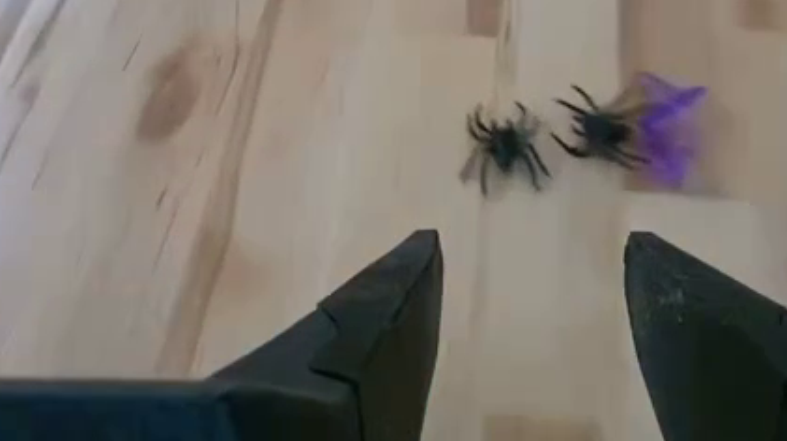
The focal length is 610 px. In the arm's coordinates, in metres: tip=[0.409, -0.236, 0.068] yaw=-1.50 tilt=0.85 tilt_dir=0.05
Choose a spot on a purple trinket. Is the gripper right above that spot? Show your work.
Purple trinket: pixel (668, 124)
Going straight down, the gripper lands at: (514, 348)
Error right in the picture ≈ 0.054 m
Error up in the picture ≈ 0.075 m
Picture right, in the arm's axes = (cos(yaw), sin(yaw)) = (cos(-1.50), sin(-1.50)) = (0.071, -0.997)
Picture up, in the arm's axes = (-sin(yaw), cos(yaw)) = (0.997, 0.071)
Move = error right × picture right + error up × picture up = 0.054 × (0.071, -0.997) + 0.075 × (0.997, 0.071) = (0.079, -0.049) m
Goal = tip + move = (0.409, -0.236) + (0.079, -0.049) = (0.488, -0.285) m
Length of the move = √(0.079² + (-0.049)²) = 0.093 m
Lined up (within 0.02 m)? 0.093 ≥ 0.02, so no
